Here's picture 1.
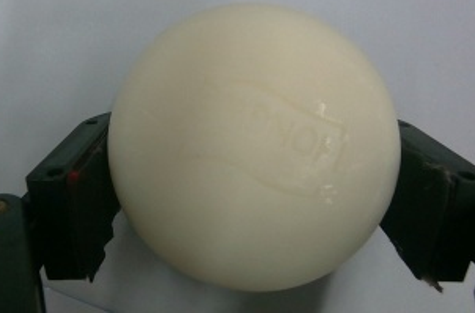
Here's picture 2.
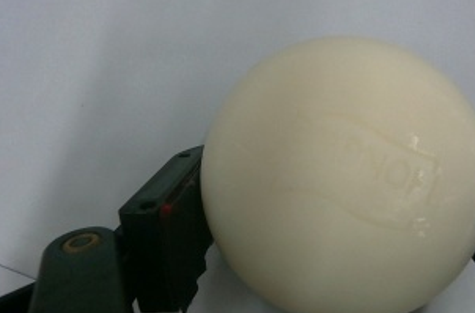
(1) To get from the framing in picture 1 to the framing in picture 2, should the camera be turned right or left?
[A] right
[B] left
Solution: [B]
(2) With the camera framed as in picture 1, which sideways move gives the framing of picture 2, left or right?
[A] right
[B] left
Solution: [B]
